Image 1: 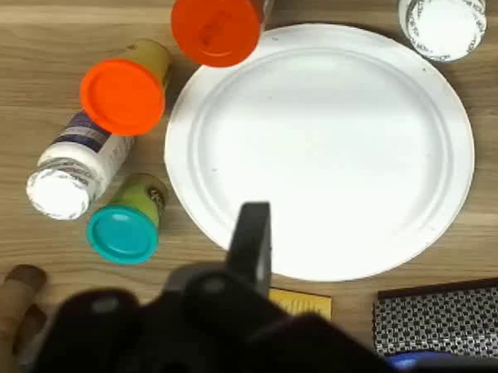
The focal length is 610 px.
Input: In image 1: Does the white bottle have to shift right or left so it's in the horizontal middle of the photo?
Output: right
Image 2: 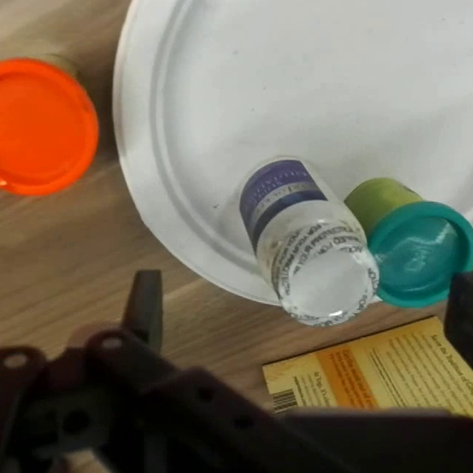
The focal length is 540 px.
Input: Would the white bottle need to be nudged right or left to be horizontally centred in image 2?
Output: left
